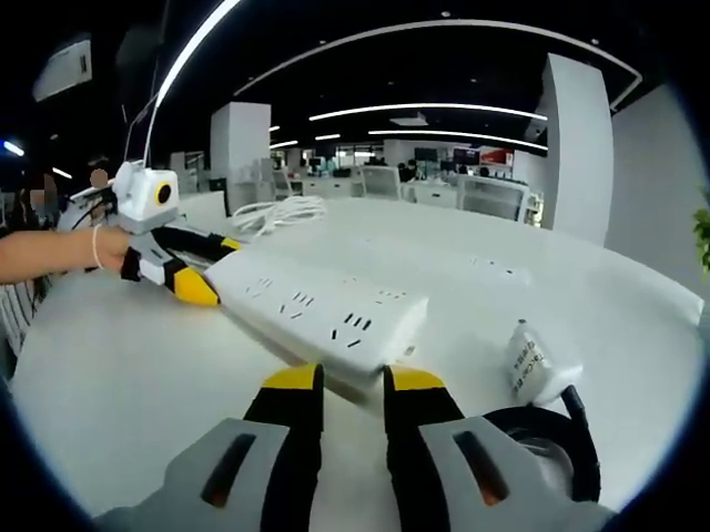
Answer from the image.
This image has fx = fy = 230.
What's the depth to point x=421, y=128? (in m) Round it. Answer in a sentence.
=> Point x=421, y=128 sits 4.8 m from the camera.
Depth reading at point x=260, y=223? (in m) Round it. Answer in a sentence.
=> In this image, the depth of point x=260, y=223 is roughly 0.4 m.
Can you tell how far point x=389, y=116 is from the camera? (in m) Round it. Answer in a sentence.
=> The distance between the lens and point x=389, y=116 is 4.7 m.
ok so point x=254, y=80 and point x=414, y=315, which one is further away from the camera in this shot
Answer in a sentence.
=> Looking at point x=254, y=80 and point x=414, y=315, the one further back is point x=254, y=80.
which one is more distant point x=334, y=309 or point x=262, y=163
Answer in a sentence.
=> Comparing point x=334, y=309 with point x=262, y=163, the object at greater depth is point x=262, y=163.
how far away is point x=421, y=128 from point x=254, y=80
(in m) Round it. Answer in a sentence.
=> Between point x=254, y=80 and point x=421, y=128, the distance is 3.8 m.
